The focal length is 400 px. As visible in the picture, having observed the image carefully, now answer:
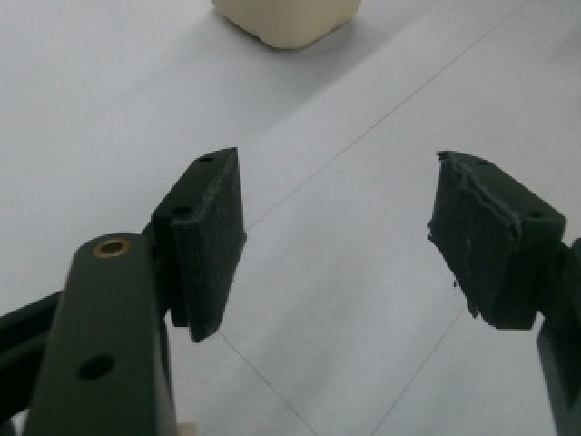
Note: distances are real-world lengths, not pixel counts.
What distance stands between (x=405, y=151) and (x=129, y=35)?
0.183m

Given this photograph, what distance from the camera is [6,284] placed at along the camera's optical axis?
0.162 metres

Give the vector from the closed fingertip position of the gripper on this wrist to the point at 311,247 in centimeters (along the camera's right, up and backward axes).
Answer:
(-0.1, -1.8, -6.8)

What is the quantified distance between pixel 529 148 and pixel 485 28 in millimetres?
112

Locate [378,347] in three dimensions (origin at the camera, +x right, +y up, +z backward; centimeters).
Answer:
(3.5, -5.1, -15.4)

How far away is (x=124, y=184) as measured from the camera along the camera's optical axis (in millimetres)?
190

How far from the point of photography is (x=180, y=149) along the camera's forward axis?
20.2 cm

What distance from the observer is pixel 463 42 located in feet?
0.855

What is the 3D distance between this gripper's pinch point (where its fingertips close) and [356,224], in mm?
79

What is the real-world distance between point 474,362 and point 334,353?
5.6cm

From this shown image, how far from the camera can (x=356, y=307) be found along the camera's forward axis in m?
0.162

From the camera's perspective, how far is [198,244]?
0.078m

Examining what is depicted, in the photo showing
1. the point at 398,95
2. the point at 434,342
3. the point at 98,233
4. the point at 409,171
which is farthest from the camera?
the point at 398,95

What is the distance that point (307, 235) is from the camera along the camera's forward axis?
17.9 centimetres

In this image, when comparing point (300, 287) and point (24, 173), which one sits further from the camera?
point (24, 173)

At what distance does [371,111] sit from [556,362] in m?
0.175

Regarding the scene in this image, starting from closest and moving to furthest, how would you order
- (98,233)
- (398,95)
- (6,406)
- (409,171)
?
1. (6,406)
2. (98,233)
3. (409,171)
4. (398,95)

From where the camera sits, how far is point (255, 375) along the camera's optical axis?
0.147m

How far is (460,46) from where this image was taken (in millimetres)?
259

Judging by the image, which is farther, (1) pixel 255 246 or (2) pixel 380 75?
(2) pixel 380 75

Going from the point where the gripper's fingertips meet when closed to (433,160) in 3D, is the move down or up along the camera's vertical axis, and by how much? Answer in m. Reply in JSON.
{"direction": "up", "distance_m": 0.026}

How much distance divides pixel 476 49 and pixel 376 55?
7.1cm

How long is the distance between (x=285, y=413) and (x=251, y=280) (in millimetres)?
53

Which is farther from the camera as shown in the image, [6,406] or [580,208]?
[580,208]

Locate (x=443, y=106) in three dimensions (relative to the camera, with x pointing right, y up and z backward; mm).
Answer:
(91, 66, -227)

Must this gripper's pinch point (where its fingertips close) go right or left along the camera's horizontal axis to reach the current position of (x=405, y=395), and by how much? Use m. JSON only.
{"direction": "right", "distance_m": 0.032}

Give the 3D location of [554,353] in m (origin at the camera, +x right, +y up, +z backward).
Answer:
(0.051, -0.026, -0.072)
